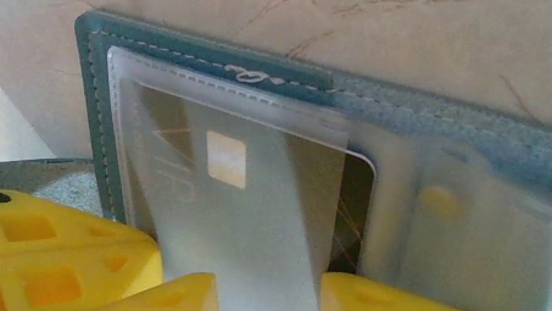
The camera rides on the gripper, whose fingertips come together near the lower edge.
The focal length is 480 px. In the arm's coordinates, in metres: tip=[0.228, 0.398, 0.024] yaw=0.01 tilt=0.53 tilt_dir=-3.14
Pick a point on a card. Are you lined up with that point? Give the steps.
Card: pixel (245, 201)
Where the gripper would land: (282, 279)
Offset right in the picture ≈ -0.008 m
Offset up in the picture ≈ 0.016 m
Picture right, in the arm's axes = (cos(yaw), sin(yaw)) = (cos(0.01), sin(0.01)) = (1.000, 0.010)
Picture up, in the arm's axes = (-sin(yaw), cos(yaw)) = (-0.010, 1.000)
Move = offset right * picture right + offset up * picture up = -0.008 * (1.000, 0.010) + 0.016 * (-0.010, 1.000) = (-0.008, 0.016) m
Target = tip + move = (0.228, 0.398) + (-0.008, 0.016) = (0.220, 0.414) m
Length of the move = sqrt((-0.008)^2 + 0.016^2) = 0.018 m
Lined up (within 0.02 m)? 0.018 < 0.02, so yes
